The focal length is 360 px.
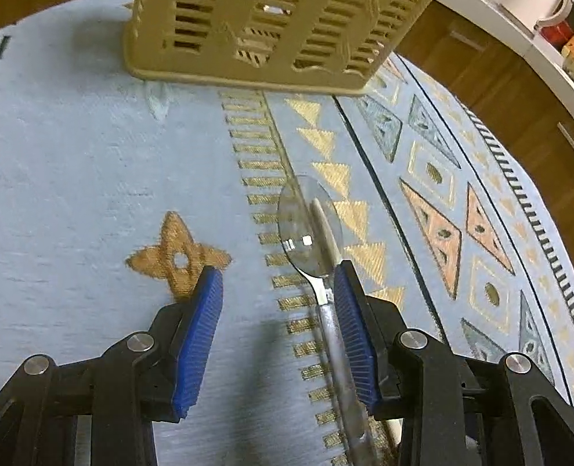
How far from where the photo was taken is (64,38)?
17.0 centimetres

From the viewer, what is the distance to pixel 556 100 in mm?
631

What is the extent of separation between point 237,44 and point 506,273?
25.0 cm

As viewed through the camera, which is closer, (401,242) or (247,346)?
(247,346)

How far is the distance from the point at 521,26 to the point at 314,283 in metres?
1.14

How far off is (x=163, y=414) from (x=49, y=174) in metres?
0.12

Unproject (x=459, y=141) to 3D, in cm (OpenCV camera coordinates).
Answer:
(16.4, -8.2, 30.2)

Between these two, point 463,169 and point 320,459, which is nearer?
point 320,459

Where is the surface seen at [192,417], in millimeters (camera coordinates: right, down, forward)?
(-34, 69, 117)

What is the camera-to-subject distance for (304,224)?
180 millimetres

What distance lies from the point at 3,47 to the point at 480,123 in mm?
446

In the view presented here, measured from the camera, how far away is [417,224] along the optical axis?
0.22 meters

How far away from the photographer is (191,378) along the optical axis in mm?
82

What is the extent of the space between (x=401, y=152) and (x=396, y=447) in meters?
0.20

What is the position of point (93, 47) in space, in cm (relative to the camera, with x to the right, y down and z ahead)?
(-12.2, -11.2, 17.7)

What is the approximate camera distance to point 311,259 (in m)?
0.17

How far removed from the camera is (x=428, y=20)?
50.6cm

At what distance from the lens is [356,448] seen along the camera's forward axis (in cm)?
13.4

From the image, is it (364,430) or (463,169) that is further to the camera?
(463,169)

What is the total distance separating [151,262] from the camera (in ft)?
0.46

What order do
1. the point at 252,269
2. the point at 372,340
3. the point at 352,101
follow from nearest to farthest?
the point at 372,340, the point at 252,269, the point at 352,101

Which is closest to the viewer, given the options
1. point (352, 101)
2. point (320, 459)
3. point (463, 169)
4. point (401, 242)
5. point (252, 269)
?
point (320, 459)

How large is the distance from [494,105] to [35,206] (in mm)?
984
